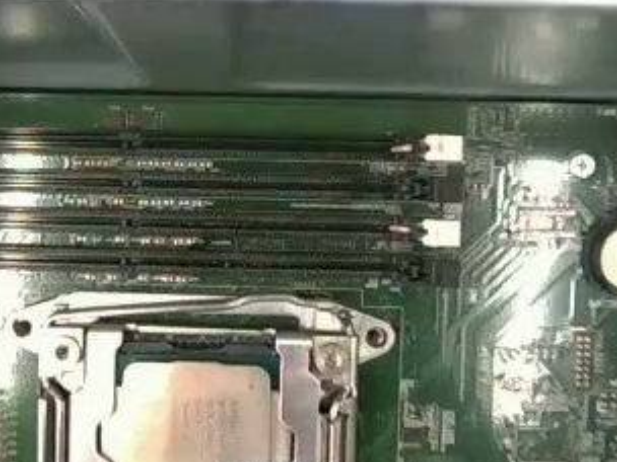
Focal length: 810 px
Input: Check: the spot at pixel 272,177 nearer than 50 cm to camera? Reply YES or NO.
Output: YES
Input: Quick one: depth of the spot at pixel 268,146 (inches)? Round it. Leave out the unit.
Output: 8
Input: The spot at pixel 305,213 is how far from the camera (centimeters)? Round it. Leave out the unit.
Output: 21
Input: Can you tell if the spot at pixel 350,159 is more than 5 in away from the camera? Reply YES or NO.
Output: YES
